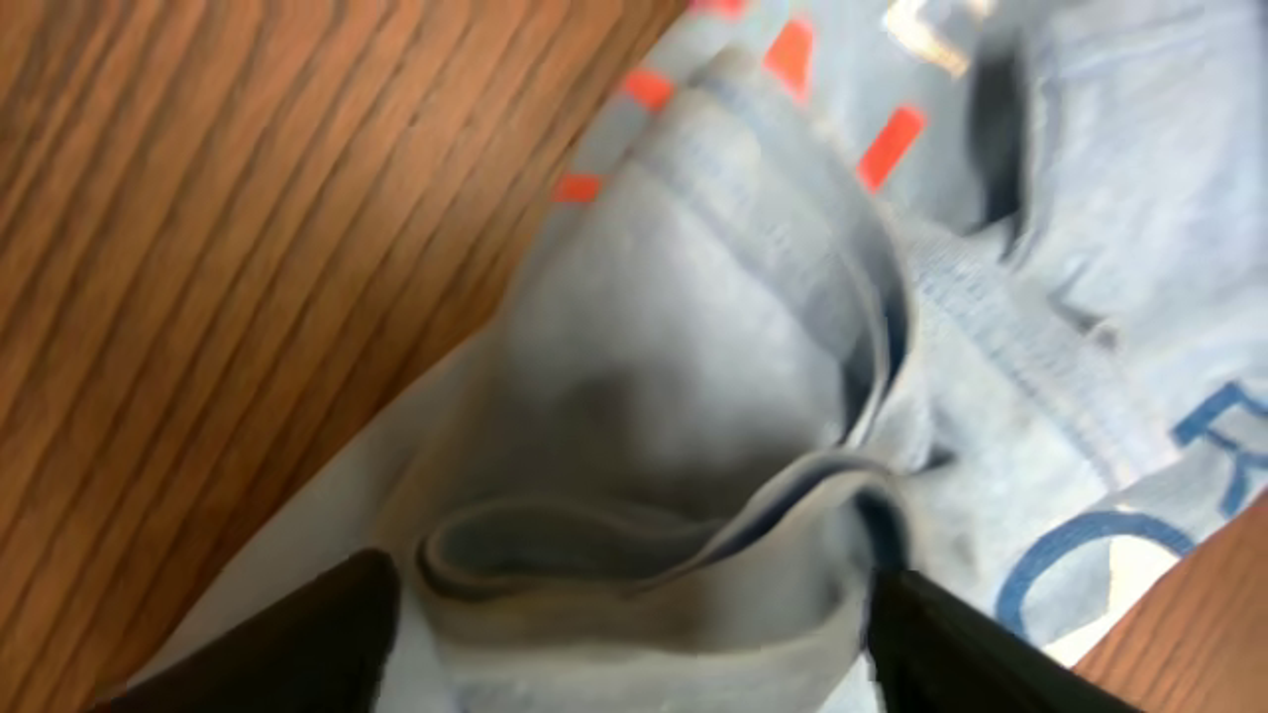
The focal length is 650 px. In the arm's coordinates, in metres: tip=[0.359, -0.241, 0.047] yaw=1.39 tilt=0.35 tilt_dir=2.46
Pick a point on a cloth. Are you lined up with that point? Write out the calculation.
Cloth: pixel (803, 383)
Where the gripper would land: (608, 519)
Offset right in the picture ~ 0.039 m
Offset up in the picture ~ 0.023 m
Picture right, in the arm's axes = (cos(yaw), sin(yaw)) = (cos(1.39), sin(1.39)) = (0.180, 0.984)
Picture up, in the arm's axes = (-sin(yaw), cos(yaw)) = (-0.984, 0.180)
Move = offset right * picture right + offset up * picture up = 0.039 * (0.180, 0.984) + 0.023 * (-0.984, 0.180) = (-0.016, 0.043) m
Goal = tip + move = (0.359, -0.241) + (-0.016, 0.043) = (0.343, -0.198) m
Distance to move = sqrt((-0.016)**2 + 0.043**2) = 0.046 m
Lined up (within 0.02 m)? 0.046 >= 0.02, so no
